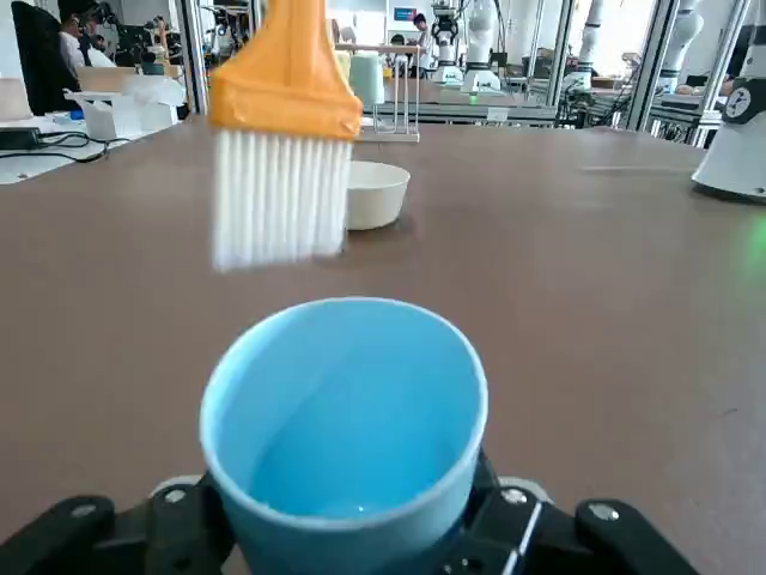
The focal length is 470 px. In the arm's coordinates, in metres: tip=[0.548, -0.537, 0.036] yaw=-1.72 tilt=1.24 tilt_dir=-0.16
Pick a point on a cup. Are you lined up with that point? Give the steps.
Cup: pixel (348, 412)
Spot straight below the gripper: (360, 444)
Gap right in the picture ≈ -0.005 m
Gap up in the picture ≈ 0.004 m
Picture right, in the arm's axes = (cos(yaw), sin(yaw)) = (cos(-1.72), sin(-1.72)) = (-0.149, -0.989)
Picture up, in the arm's axes = (-sin(yaw), cos(yaw)) = (0.989, -0.149)
Move = gap right * picture right + gap up * picture up = -0.005 * (-0.149, -0.989) + 0.004 * (0.989, -0.149) = (0.005, 0.004) m
New position = tip + move = (0.548, -0.537) + (0.005, 0.004) = (0.553, -0.533) m
Length of the move = sqrt(0.005^2 + 0.004^2) = 0.006 m
Lined up (within 0.02 m)? 0.006 < 0.02, so yes
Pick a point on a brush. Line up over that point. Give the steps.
Brush: pixel (284, 121)
Spot straight below the gripper: (360, 444)
Gap right in the picture ≈ -0.032 m
Gap up in the picture ≈ 0.064 m
Picture right, in the arm's axes = (cos(yaw), sin(yaw)) = (cos(-1.72), sin(-1.72)) = (-0.149, -0.989)
Picture up, in the arm's axes = (-sin(yaw), cos(yaw)) = (0.989, -0.149)
Move = gap right * picture right + gap up * picture up = -0.032 * (-0.149, -0.989) + 0.064 * (0.989, -0.149) = (0.068, 0.022) m
New position = tip + move = (0.548, -0.537) + (0.068, 0.022) = (0.616, -0.515) m
Length of the move = sqrt(0.068^2 + 0.022^2) = 0.071 m
Lined up to begin with (within 0.02 m)? 0.071 >= 0.02, so no
